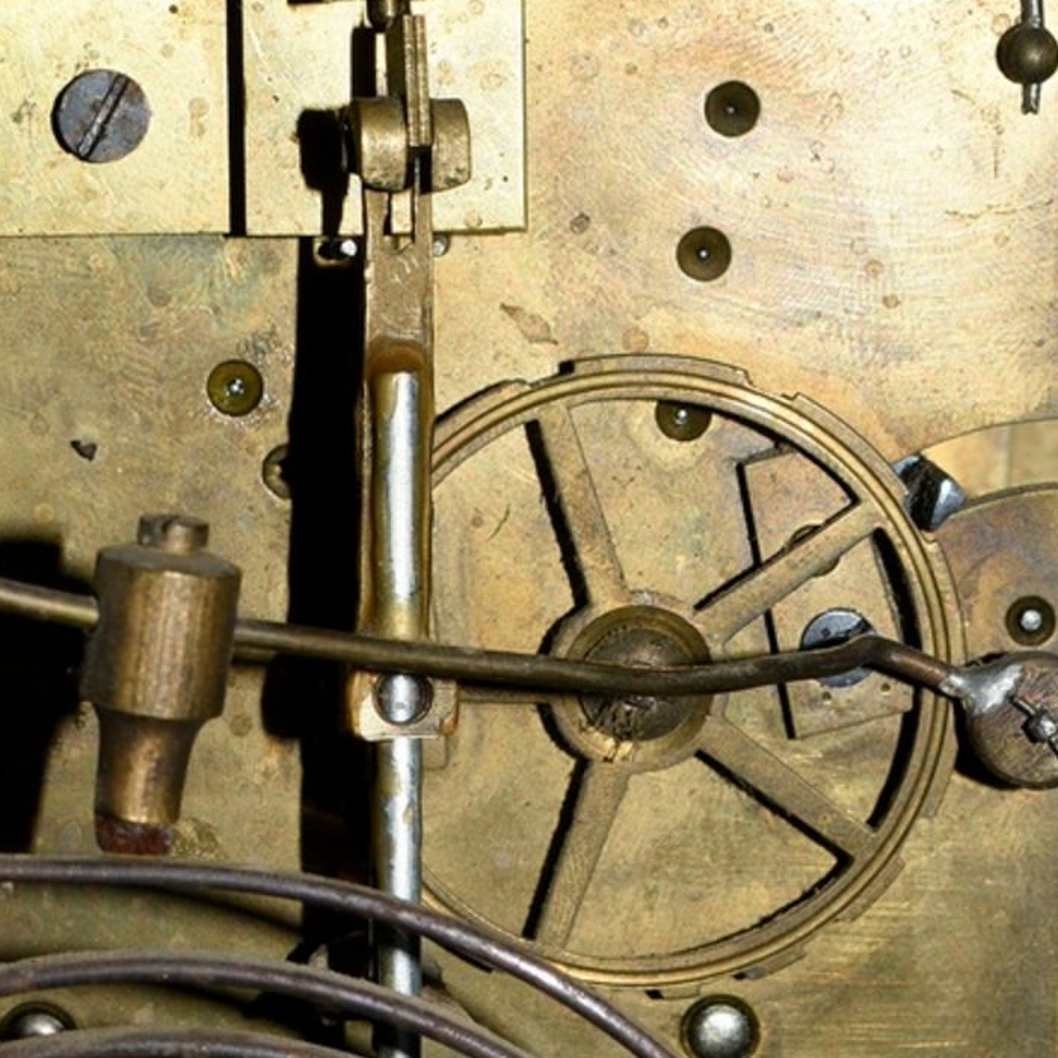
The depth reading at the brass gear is 37.8 cm.
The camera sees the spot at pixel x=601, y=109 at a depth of 37.6 cm.
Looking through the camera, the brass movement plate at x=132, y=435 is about 37.7 cm away.
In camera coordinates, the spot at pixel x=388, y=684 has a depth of 35.6 cm.
